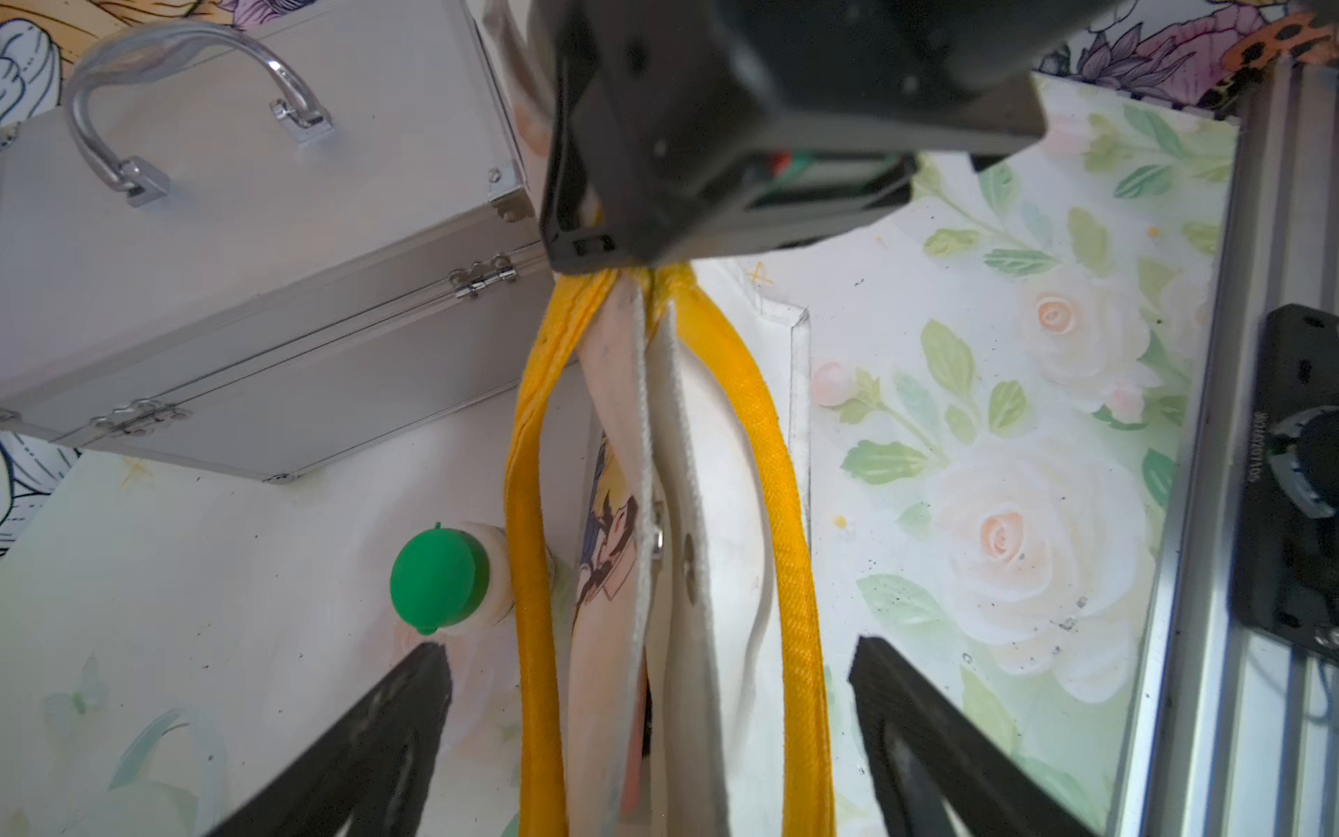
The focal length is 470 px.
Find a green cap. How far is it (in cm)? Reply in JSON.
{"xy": [439, 573], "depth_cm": 20.7}
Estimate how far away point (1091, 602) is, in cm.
27.3
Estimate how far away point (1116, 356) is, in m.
0.311
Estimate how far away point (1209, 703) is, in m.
0.254
